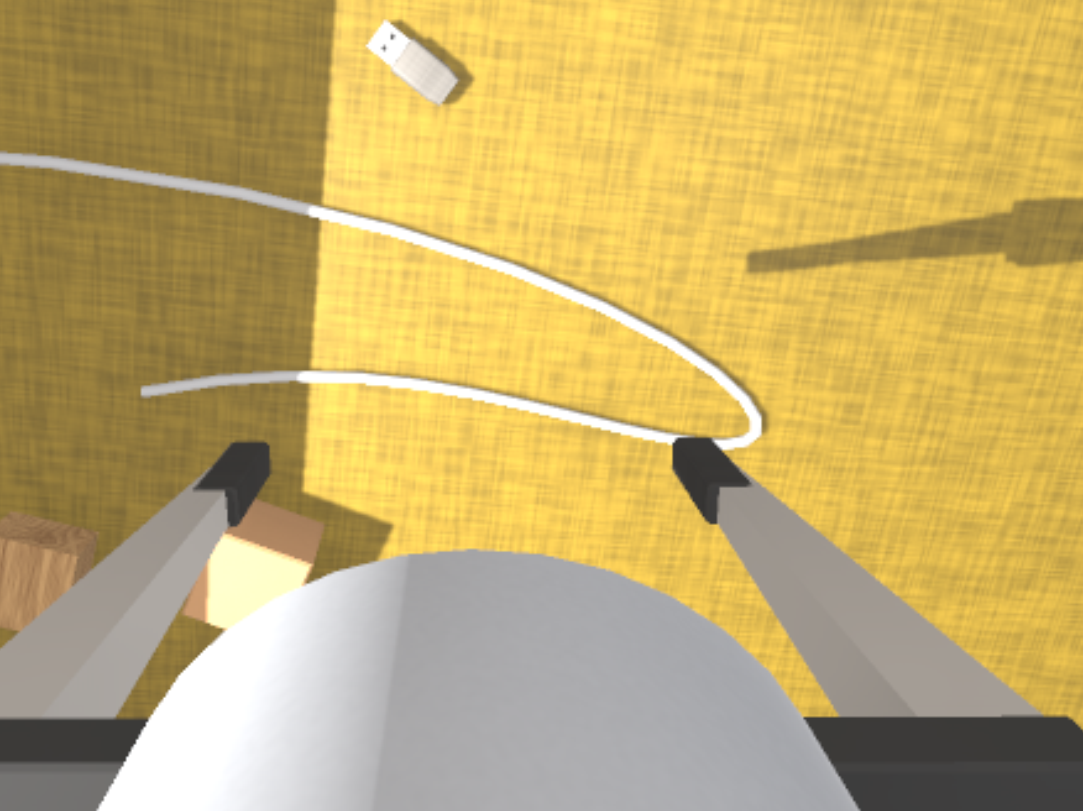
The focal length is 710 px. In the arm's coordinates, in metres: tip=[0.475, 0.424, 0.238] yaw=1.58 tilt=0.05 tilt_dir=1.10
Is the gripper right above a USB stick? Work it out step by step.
USB stick: at (414, 63)
Going straight down, the gripper lands at: (451, 296)
Gap right in the picture ≈ -0.013 m
Gap up in the picture ≈ 0.092 m
Picture right, in the arm's axes = (cos(yaw), sin(yaw)) = (cos(1.58), sin(1.58)) = (-0.009, 1.000)
Picture up, in the arm's axes = (-sin(yaw), cos(yaw)) = (-1.000, -0.009)
Move = gap right × picture right + gap up × picture up = -0.013 × (-0.009, 1.000) + 0.092 × (-1.000, -0.009) = (-0.092, -0.014) m
Target = tip + move = (0.475, 0.424) + (-0.092, -0.014) = (0.383, 0.410) m
Length of the move = √((-0.092)² + (-0.014)²) = 0.093 m
Lined up (within 0.02 m)? 0.093 ≥ 0.02, so no
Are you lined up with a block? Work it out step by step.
Block: at (253, 564)
Going straight down, the gripper lands at: (451, 296)
Gap right in the picture ≈ -0.084 m
Gap up in the picture ≈ -0.102 m
Picture right, in the arm's axes = (cos(yaw), sin(yaw)) = (cos(1.58), sin(1.58)) = (-0.009, 1.000)
Picture up, in the arm's axes = (-sin(yaw), cos(yaw)) = (-1.000, -0.009)
Move = gap right × picture right + gap up × picture up = -0.084 × (-0.009, 1.000) + (-0.102) × (-1.000, -0.009) = (0.103, -0.083) m
Target = tip + move = (0.475, 0.424) + (0.103, -0.083) = (0.578, 0.341) m
Length of the move = √(0.103² + (-0.083)²) = 0.132 m
Lined up (within 0.02 m)? 0.132 ≥ 0.02, so no
